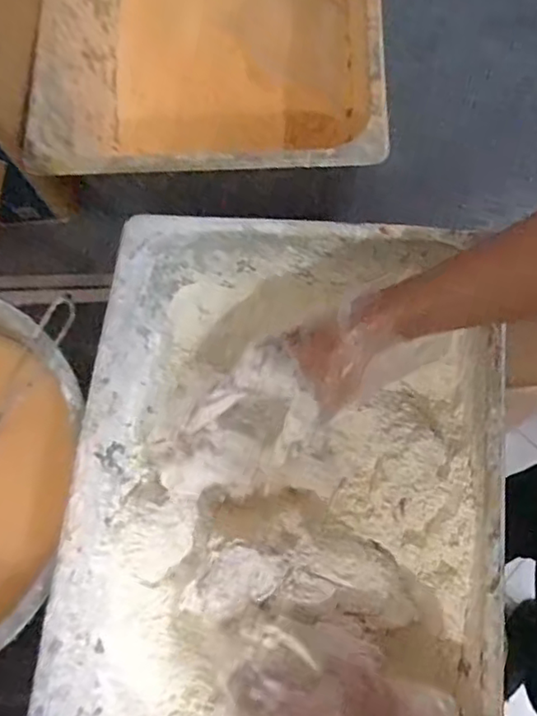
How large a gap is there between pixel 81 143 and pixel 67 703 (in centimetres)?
51.2

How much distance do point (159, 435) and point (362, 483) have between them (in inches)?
7.20

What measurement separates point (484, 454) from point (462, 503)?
48 millimetres

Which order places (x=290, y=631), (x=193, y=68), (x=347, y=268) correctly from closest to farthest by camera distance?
(x=290, y=631), (x=347, y=268), (x=193, y=68)

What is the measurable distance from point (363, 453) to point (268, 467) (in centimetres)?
8.9

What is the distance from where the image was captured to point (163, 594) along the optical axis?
52.8 cm

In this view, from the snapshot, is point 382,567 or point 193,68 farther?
point 193,68

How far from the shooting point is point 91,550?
48.7 cm

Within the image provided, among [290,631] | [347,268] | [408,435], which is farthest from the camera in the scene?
[347,268]

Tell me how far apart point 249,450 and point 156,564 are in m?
0.12

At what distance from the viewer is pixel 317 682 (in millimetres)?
396

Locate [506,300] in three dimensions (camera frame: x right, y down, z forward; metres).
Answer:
(0.167, -0.040, 0.410)

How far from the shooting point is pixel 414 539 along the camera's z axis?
49.0cm

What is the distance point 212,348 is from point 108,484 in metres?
0.18

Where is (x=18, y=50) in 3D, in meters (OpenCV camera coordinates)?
(-0.220, -0.275, 0.594)

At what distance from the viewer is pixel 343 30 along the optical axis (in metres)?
0.76

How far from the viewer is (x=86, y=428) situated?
1.645 ft

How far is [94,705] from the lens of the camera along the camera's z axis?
0.50 metres

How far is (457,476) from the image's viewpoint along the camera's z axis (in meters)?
0.48

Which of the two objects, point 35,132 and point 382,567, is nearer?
point 382,567

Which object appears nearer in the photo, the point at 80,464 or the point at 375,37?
the point at 80,464

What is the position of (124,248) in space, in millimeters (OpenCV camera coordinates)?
(-119, -92, 547)

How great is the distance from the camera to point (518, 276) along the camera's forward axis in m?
0.41
